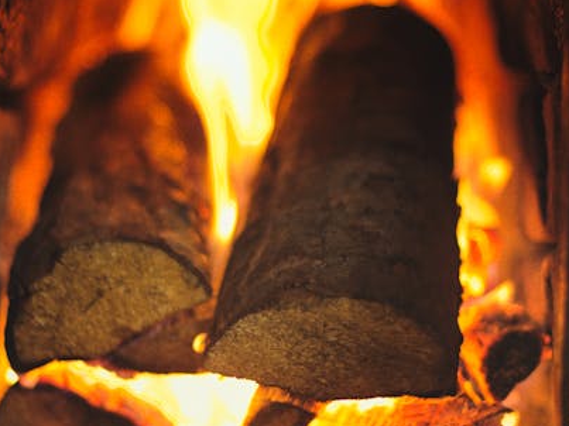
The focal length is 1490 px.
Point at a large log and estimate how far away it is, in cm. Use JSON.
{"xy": [352, 220], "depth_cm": 70.3}
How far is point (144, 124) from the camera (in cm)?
78.6
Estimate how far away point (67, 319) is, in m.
0.729
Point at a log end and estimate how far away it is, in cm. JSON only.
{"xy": [336, 351], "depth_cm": 70.0}
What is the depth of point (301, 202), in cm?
72.4
